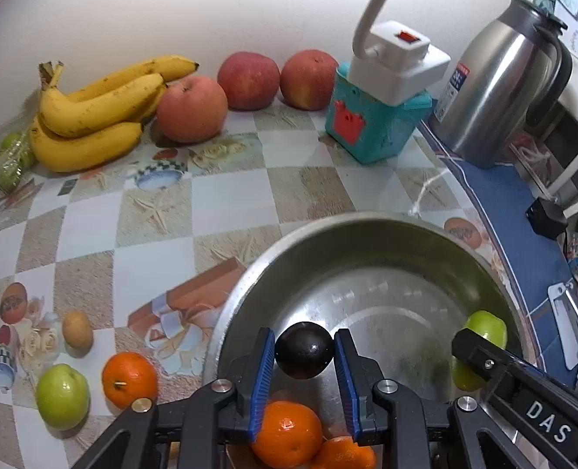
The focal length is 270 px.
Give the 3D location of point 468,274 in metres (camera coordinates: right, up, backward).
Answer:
(0.144, -0.028, -0.178)

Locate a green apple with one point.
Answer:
[62, 396]

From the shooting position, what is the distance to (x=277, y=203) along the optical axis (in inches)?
8.58

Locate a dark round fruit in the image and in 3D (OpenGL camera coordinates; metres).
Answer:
(304,350), at (0.006, -0.050, -0.108)

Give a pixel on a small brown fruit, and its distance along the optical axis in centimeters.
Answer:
[77, 329], 12.6 centimeters

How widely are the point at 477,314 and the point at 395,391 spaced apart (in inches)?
4.51

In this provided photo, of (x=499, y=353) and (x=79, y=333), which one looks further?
(x=79, y=333)

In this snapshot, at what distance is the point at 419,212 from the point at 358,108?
0.373ft

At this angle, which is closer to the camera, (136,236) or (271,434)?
(271,434)

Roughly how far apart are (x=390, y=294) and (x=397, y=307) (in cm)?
1.1

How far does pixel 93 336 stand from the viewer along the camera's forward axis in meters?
0.144

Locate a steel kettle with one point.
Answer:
(500, 88)

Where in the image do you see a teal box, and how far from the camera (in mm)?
[376, 126], 220 mm

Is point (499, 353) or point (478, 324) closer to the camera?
point (499, 353)

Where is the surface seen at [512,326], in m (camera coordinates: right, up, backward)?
(0.179, -0.067, -0.149)

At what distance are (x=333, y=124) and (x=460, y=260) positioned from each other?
183mm

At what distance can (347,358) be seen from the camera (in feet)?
0.305

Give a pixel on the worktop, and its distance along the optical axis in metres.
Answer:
[156,219], 0.198 metres

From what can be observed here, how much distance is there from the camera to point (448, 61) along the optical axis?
0.187 m

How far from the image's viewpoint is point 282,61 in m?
0.321

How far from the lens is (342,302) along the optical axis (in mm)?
179

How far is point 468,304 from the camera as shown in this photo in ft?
0.587

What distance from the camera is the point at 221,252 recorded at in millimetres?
189
